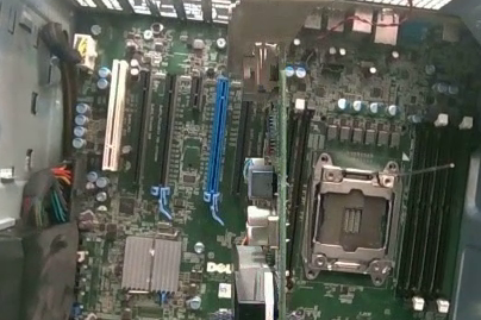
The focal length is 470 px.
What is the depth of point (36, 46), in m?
0.31
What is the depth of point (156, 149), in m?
0.38
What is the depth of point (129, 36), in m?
0.37
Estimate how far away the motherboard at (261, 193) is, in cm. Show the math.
True span ≈ 31.0 cm
Opposite edges: (74, 185), (460, 202)
Span in pixels = sqrt((460 - 74)^2 + (202 - 185)^2) = 386 px
Depth = focal length * true span / span in pixels = 470 * 31.0 / 386 = 37.7 cm
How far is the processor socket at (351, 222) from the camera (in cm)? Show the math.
True span ≈ 8.4 cm
Opposite edges: (346, 272), (357, 169)
Span in pixels = sqrt((357 - 346)^2 + (272 - 169)^2) = 104 px
Depth = focal length * true span / span in pixels = 470 * 8.4 / 104 = 38.0 cm
